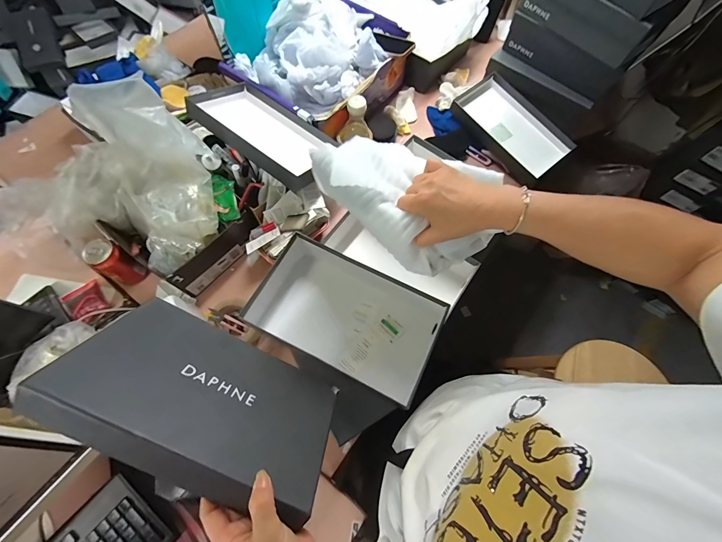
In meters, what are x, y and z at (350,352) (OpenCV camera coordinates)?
(-0.019, 0.144, 0.558)

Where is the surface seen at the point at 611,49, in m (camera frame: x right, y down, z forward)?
(0.547, -0.483, 0.685)

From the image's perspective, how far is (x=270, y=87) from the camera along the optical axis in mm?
723

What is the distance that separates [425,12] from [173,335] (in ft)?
3.379

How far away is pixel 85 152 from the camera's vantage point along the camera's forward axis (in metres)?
0.582

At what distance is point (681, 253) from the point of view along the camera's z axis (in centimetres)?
29.1

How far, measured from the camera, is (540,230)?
356mm

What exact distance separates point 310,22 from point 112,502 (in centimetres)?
101.4

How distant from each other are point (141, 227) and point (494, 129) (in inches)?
34.78

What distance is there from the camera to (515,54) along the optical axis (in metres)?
0.833

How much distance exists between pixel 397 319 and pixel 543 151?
0.664 meters

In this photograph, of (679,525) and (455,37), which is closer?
(679,525)

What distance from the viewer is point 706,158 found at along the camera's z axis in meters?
0.902

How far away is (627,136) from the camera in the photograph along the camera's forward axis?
1194 millimetres

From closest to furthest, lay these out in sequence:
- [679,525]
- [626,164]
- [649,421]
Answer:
[679,525] → [649,421] → [626,164]

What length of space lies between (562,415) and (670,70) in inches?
49.77

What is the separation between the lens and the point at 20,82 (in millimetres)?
1510

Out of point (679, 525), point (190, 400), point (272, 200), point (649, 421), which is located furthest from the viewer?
point (272, 200)

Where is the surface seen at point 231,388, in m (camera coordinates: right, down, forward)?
(-0.160, 0.145, 0.386)

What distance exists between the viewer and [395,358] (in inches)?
22.06

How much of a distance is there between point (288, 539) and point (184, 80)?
95.5cm

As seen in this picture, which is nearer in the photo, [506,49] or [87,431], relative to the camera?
[87,431]

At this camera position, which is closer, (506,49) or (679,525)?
(679,525)
